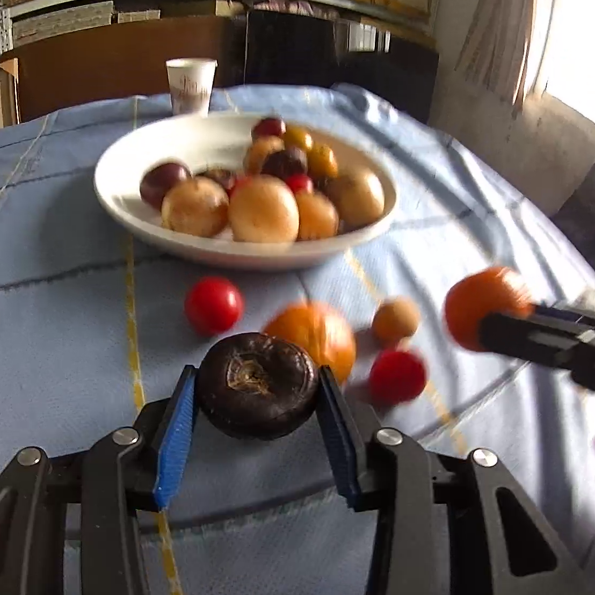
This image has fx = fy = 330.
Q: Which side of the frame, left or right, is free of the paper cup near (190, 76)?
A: right
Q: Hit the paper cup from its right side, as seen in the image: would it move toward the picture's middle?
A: no
